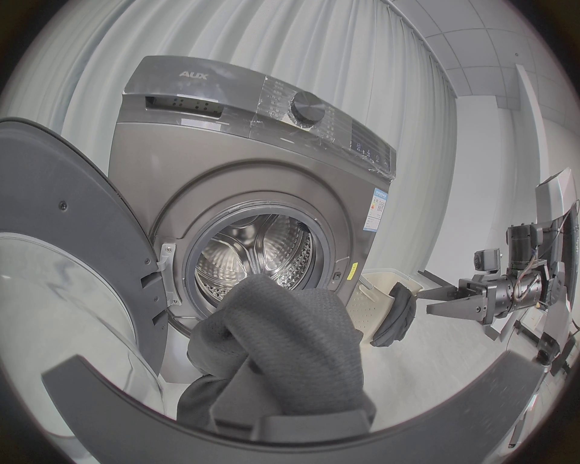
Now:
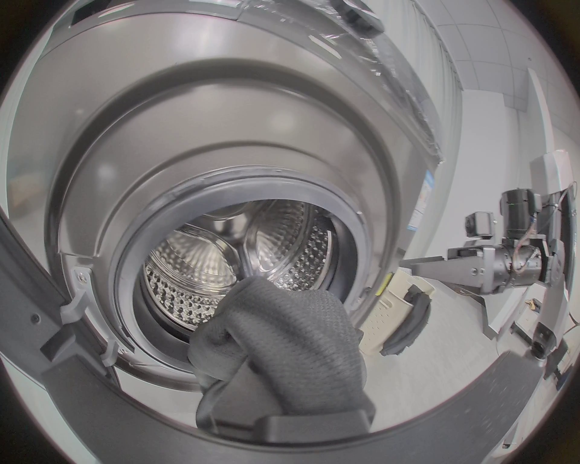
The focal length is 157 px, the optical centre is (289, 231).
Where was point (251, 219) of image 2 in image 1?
[258, 229]
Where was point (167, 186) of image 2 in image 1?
[225, 209]
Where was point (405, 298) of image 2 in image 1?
[390, 293]
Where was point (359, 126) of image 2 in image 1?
[311, 175]
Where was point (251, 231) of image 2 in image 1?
[259, 238]
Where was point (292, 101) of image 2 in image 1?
[275, 171]
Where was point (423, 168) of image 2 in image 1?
[370, 187]
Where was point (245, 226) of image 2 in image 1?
[254, 234]
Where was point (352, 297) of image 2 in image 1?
[326, 277]
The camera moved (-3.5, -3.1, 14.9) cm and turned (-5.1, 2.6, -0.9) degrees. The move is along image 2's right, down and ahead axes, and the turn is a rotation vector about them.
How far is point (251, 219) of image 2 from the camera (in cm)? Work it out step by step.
Match in image 1: (258, 229)
Lens distortion: small
Without the rotation = (258, 229) rotated by (5.1, -2.6, 0.9) degrees = (250, 214)
Shift in y = 214 - 219 = -5 px, too small to triangulate
Depth by eye ≈ 41.8 cm
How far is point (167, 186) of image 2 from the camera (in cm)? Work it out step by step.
Match in image 1: (225, 209)
Lens distortion: too large to triangulate
Depth by eye ≈ 8.3 cm
